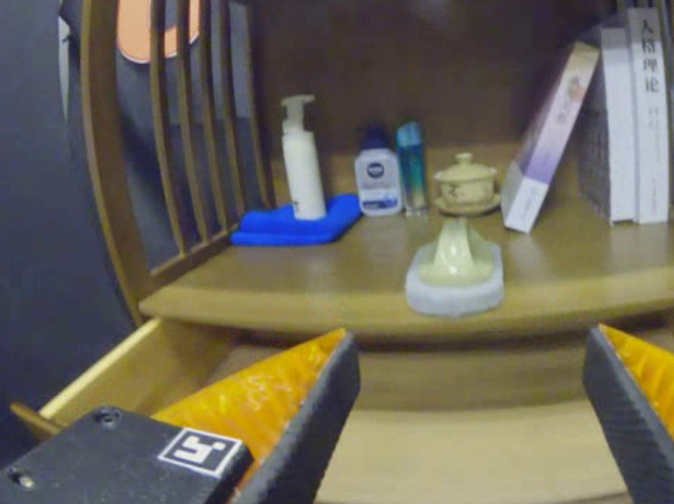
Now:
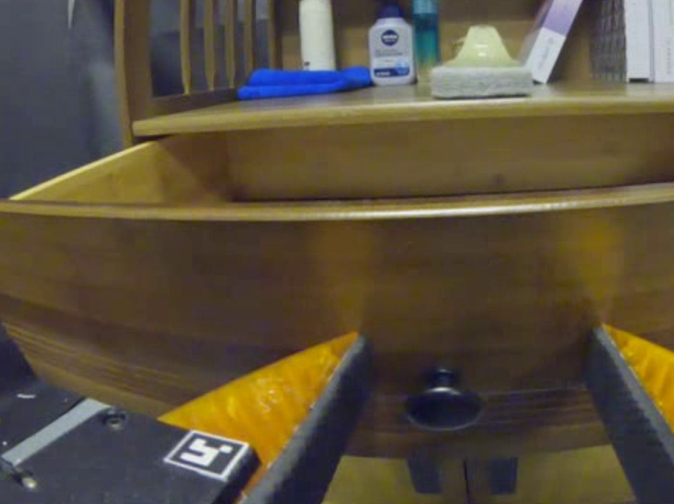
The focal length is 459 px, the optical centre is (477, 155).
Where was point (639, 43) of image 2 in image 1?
[624, 182]
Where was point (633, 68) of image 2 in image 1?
[617, 210]
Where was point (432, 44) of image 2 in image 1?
[419, 174]
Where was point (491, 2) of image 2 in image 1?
[477, 119]
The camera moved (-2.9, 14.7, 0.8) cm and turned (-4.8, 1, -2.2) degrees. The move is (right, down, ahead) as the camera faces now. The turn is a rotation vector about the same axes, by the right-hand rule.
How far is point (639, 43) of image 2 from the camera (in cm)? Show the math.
Match in image 1: (624, 182)
Lens distortion: too large to triangulate
Depth ≈ 48.4 cm
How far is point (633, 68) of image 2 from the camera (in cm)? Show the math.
Match in image 1: (617, 210)
Lens distortion: too large to triangulate
Depth ≈ 49.0 cm
